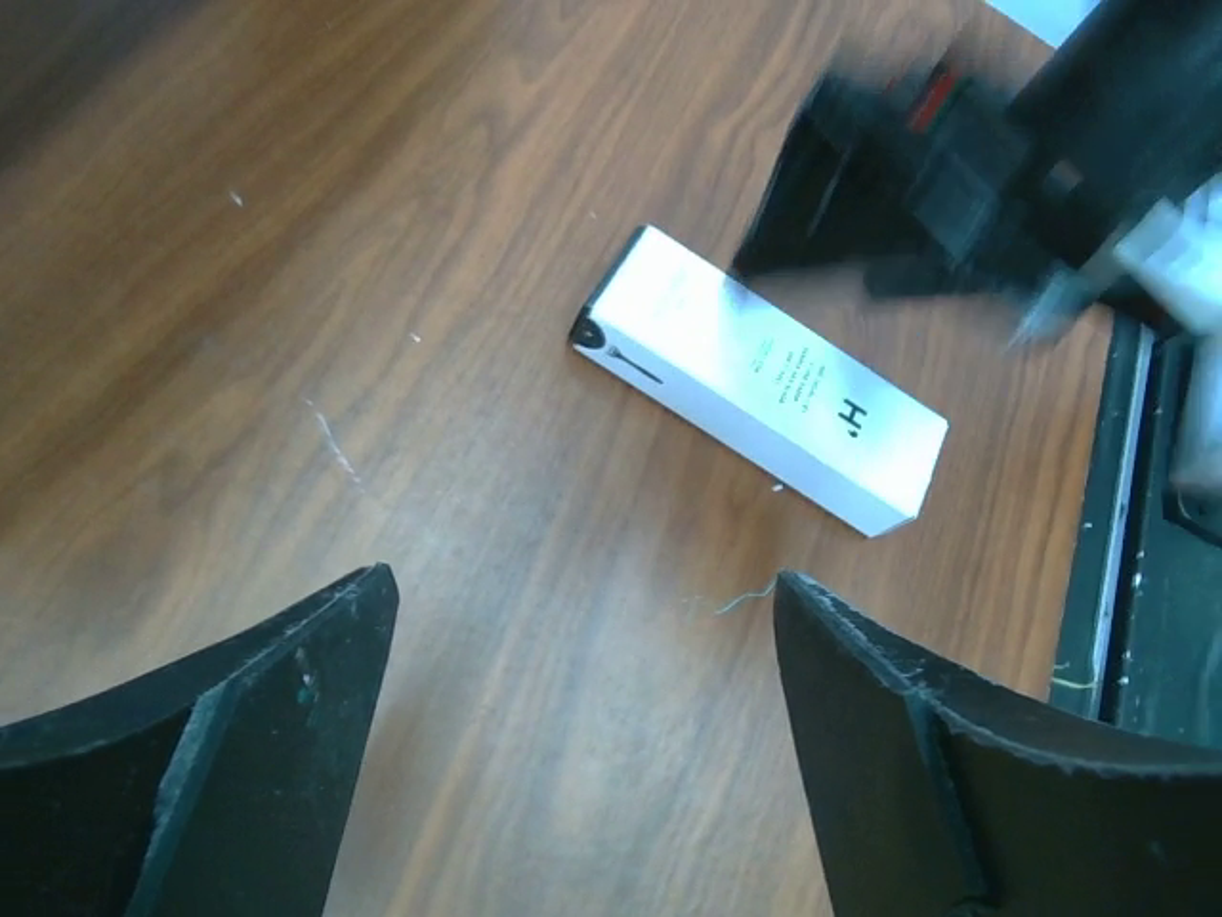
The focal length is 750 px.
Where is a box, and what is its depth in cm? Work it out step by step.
Position in the image: (669, 323)
Opposite edges: (603, 281), (924, 491)
Apparent span = sqrt((924 - 603)^2 + (491 - 281)^2) = 384 px
Physical span ≈ 16.7 cm
Depth = focal length * physical span / apparent span = 750 * 16.7 / 384 = 32.6 cm
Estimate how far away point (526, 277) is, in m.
0.35
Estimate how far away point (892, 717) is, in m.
0.09
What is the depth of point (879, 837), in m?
0.09
